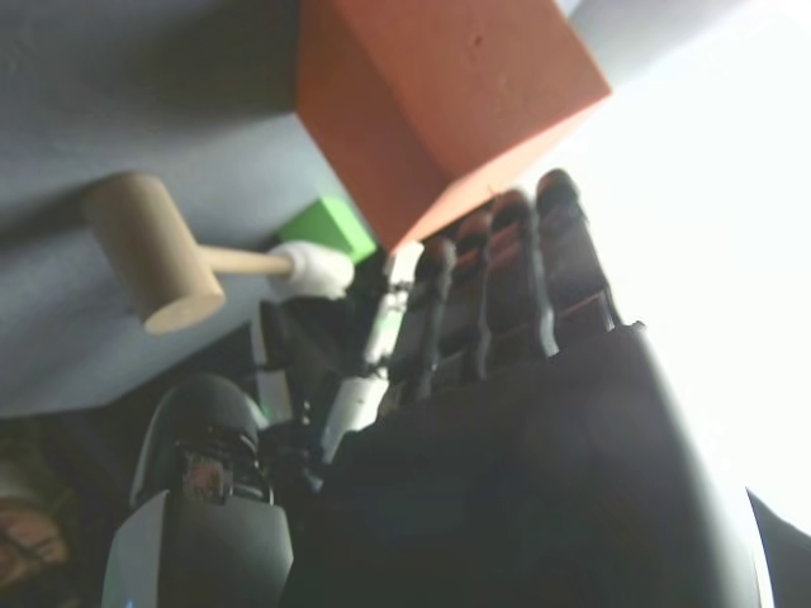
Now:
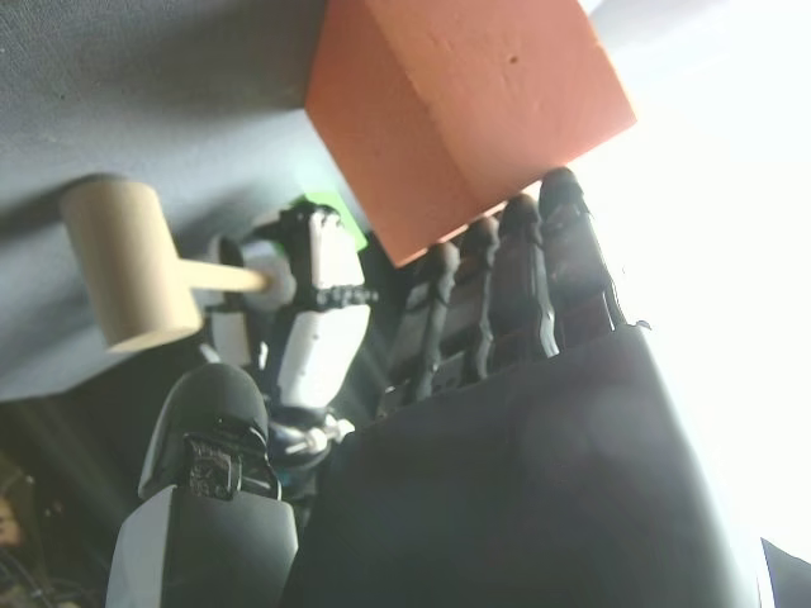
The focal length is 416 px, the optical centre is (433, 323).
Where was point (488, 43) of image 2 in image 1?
[452, 26]
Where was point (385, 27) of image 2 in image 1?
[352, 19]
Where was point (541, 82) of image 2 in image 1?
[507, 58]
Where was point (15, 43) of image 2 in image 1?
[23, 55]
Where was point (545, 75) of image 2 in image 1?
[511, 51]
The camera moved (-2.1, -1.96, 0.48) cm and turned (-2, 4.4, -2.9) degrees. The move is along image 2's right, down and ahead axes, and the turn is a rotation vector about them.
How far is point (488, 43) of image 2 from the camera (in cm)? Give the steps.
Match in image 1: (452, 26)
Lens distortion: small
Corrected for the turn = (452, 26) rotated by (2, -4.4, 2.9) degrees = (436, 5)
Disparity in x = 436 - 488 = -52 px
Pixels from centre = 436 - 433 = 3 px
Depth = (focal length · move right - pixels from centre · move ahead) / disparity = (416 · (-2.1) - 3 · 0.48) / (-52) = (-873.6 - 1.44) / (-52) = -875.04 / (-52) = 16.8 cm
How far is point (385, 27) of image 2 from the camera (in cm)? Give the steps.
Match in image 1: (352, 19)
Lens distortion: small
Corrected for the turn = (352, 19) rotated by (2, -4.4, 2.9) degrees = (332, -14)
Disparity in x = 332 - 385 = -53 px
Pixels from centre = 332 - 433 = -101 px
Depth = (focal length · move right - pixels from centre · move ahead) / disparity = (416 · (-2.1) - (-101) · 0.48) / (-53) = (-873.6 - (-48.48)) / (-53) = -825.12 / (-53) = 15.6 cm
